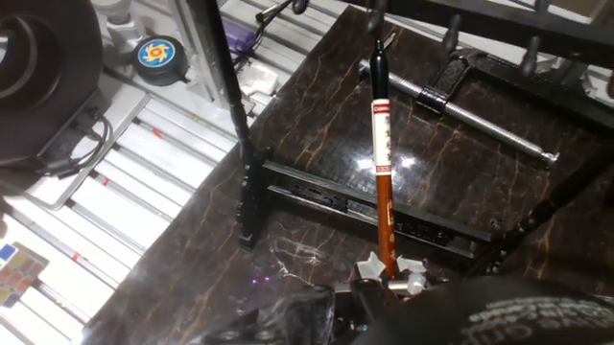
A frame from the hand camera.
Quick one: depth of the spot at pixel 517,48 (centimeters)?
65.4 cm or so.
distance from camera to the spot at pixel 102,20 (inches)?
Looks like 24.8 in.
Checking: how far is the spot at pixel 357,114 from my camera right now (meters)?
0.591 m or so.
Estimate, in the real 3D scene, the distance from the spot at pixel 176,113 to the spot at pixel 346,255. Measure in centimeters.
Estimated: 30.4 cm.
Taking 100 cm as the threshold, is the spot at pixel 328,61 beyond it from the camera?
Nope
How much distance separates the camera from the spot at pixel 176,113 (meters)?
Its depth is about 0.597 m.
